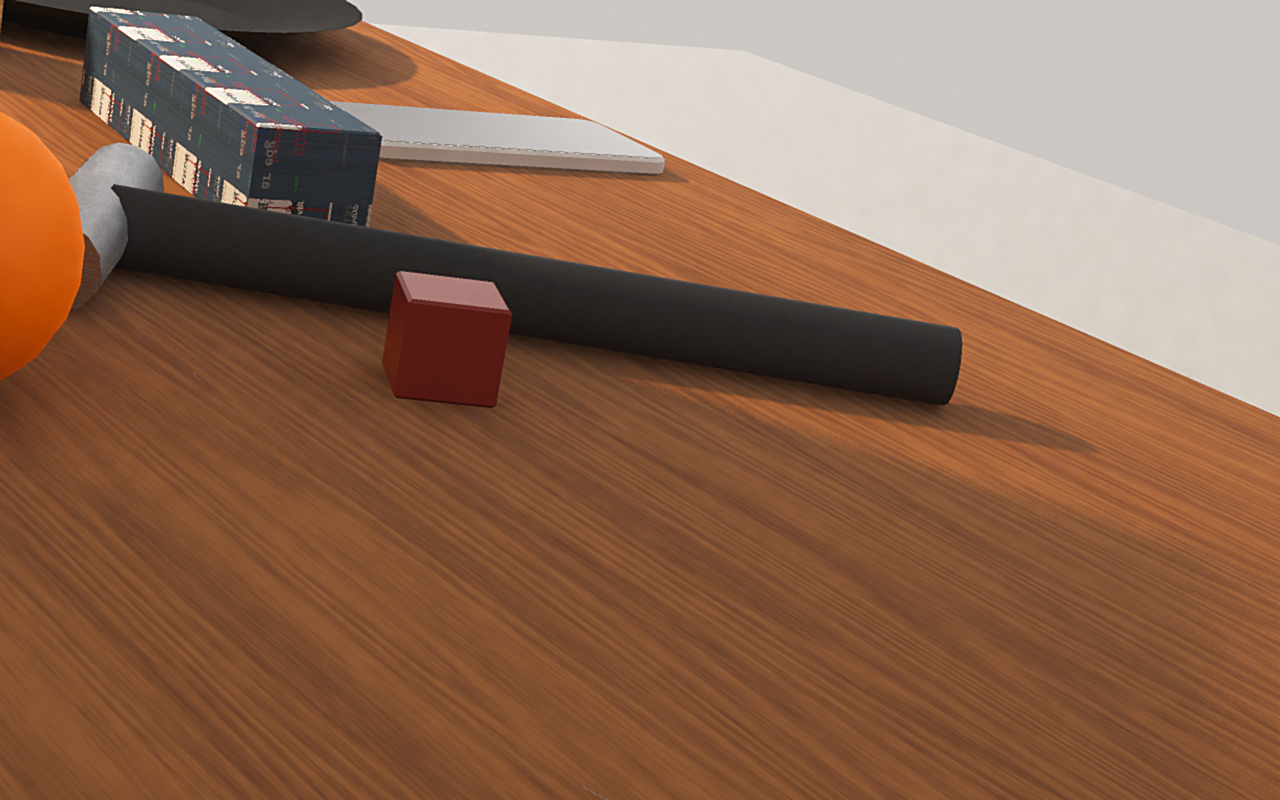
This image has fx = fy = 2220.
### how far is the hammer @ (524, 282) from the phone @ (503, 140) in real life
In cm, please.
Somewhere around 27.2cm.

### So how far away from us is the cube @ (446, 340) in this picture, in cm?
I'd say 60.8cm.

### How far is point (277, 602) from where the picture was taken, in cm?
Around 46.8cm.

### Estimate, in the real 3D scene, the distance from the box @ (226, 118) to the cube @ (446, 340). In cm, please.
That's roughly 18.7cm.

